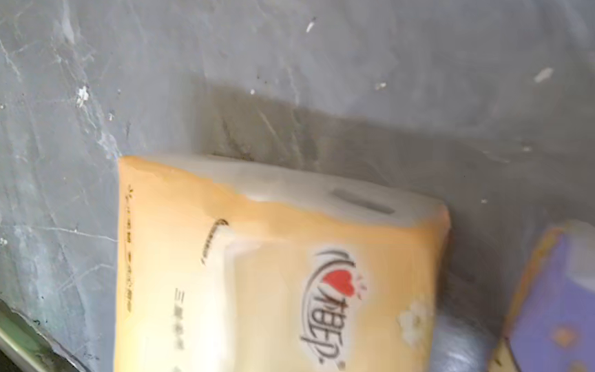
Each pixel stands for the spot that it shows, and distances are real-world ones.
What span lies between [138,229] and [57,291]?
0.12 m

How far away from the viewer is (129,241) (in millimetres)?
140

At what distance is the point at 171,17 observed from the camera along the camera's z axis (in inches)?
7.24

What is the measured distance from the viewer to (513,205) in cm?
13.6

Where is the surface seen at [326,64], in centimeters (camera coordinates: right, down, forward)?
(0.9, -3.7, 15.8)

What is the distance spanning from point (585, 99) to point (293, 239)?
84mm

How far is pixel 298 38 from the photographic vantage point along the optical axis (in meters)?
0.16

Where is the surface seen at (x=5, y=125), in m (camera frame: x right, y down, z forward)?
(-0.149, -0.028, 0.232)

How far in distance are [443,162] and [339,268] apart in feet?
0.18

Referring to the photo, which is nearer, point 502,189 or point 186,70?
point 502,189

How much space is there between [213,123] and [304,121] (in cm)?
3.8

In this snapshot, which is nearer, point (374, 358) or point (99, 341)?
point (374, 358)

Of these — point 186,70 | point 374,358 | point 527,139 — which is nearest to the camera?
point 374,358

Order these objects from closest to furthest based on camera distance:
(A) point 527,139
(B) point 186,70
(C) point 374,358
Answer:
(C) point 374,358
(A) point 527,139
(B) point 186,70

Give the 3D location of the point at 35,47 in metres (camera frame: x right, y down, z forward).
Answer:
(-0.125, -0.061, 0.219)

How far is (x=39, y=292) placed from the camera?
22.8 centimetres

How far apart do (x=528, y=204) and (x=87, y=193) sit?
0.18m

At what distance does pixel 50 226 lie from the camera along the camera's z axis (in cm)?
22.1

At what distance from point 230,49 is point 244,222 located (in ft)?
0.25

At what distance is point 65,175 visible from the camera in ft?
0.70

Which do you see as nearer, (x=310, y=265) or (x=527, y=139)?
(x=310, y=265)

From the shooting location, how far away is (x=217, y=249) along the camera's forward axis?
12.3 centimetres

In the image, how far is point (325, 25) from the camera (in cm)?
15.8
